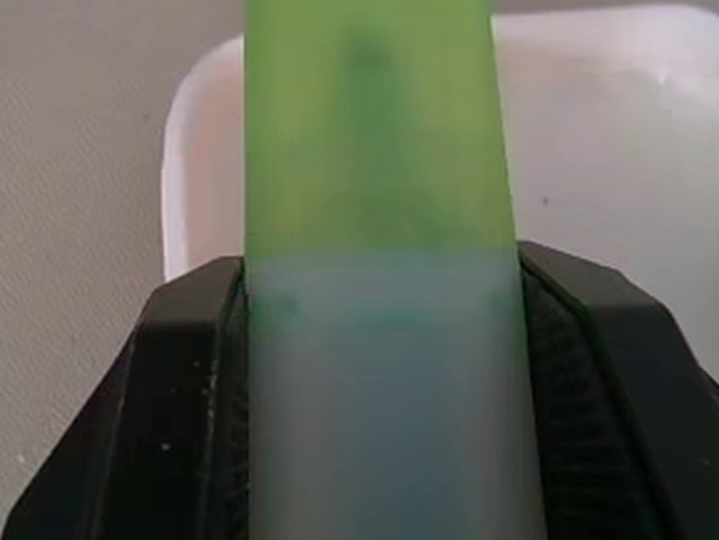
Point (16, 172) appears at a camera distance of 0.150 m.
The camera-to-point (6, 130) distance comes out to 0.152 m.
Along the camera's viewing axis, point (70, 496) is 0.063 m out.
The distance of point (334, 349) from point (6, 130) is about 0.091 m.
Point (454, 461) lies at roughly 0.082 m from the camera.
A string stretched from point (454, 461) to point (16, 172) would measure 0.097 m.
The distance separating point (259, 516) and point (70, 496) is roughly 0.020 m.
